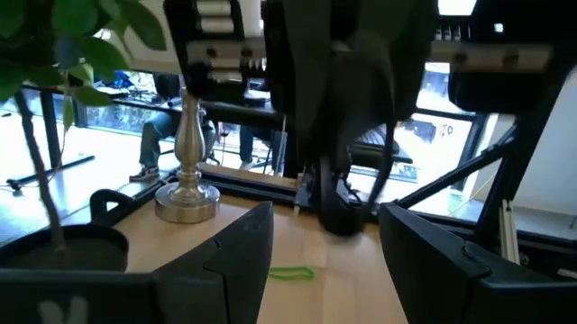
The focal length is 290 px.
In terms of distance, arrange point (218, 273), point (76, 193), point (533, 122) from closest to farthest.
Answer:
point (218, 273) → point (533, 122) → point (76, 193)

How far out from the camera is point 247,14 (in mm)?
151

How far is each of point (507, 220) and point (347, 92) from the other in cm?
64.4

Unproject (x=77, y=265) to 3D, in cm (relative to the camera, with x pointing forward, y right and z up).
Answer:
(30.3, -22.5, -10.5)

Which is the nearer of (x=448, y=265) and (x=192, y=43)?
(x=448, y=265)

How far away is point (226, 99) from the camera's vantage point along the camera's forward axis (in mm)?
179

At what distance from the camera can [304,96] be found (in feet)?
0.360

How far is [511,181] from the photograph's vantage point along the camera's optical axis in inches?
22.70

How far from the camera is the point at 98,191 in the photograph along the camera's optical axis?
1.806 ft

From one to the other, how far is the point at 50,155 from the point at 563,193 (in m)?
4.793

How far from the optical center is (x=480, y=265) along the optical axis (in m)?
0.061

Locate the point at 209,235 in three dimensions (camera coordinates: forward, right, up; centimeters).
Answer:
(53.3, -14.9, -12.9)

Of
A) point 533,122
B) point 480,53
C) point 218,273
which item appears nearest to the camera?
point 218,273

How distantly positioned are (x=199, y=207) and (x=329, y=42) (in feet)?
1.658

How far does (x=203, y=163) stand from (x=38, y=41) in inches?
26.70

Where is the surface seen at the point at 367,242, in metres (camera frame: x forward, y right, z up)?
(0.581, 0.152, -0.155)

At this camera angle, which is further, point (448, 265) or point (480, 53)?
point (480, 53)

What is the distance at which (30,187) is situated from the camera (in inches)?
87.37

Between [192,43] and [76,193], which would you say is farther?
[76,193]

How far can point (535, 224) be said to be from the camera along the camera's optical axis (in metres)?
2.657

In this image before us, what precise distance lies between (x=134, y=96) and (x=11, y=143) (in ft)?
6.394

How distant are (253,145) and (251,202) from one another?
2187mm

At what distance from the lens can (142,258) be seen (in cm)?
44.9
